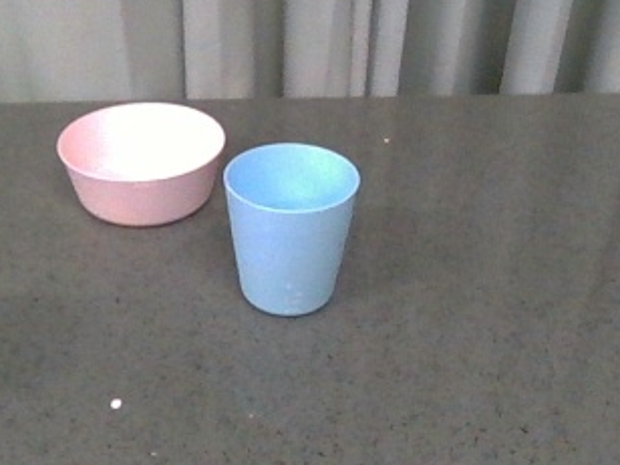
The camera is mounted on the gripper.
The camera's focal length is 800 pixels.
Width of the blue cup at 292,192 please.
6.5 centimeters
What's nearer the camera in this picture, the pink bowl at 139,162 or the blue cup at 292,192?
The blue cup
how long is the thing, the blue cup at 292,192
10.4 centimeters
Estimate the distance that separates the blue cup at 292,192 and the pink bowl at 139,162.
17.4 centimeters
